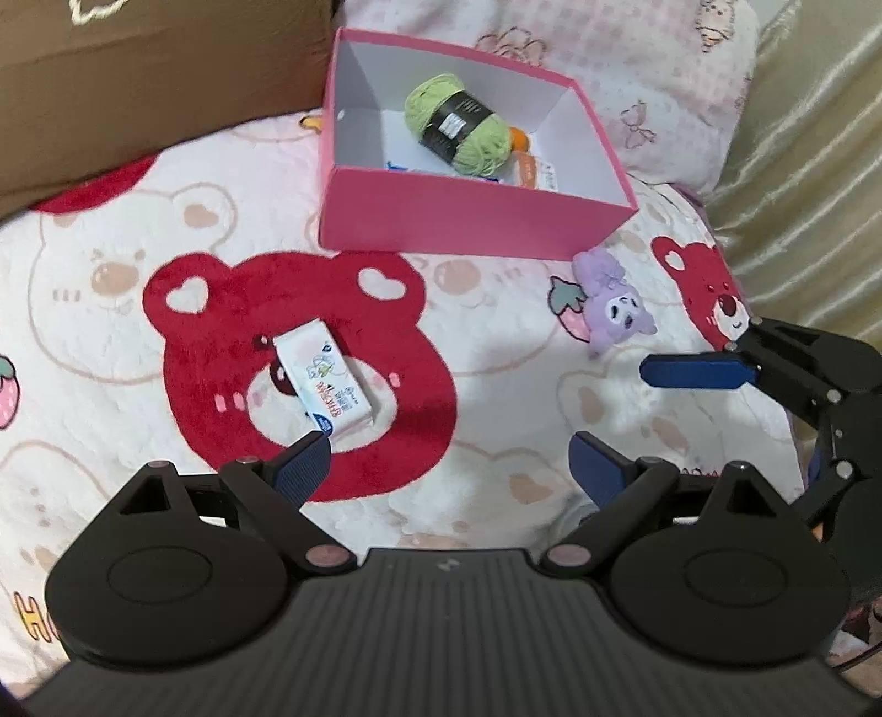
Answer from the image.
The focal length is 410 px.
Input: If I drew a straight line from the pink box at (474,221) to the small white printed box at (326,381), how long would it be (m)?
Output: 0.178
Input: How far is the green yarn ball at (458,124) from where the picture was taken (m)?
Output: 0.374
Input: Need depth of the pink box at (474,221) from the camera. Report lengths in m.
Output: 0.337
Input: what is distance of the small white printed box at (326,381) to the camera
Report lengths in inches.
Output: 11.4
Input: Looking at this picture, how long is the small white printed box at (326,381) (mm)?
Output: 86
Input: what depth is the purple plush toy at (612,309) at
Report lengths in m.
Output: 0.389
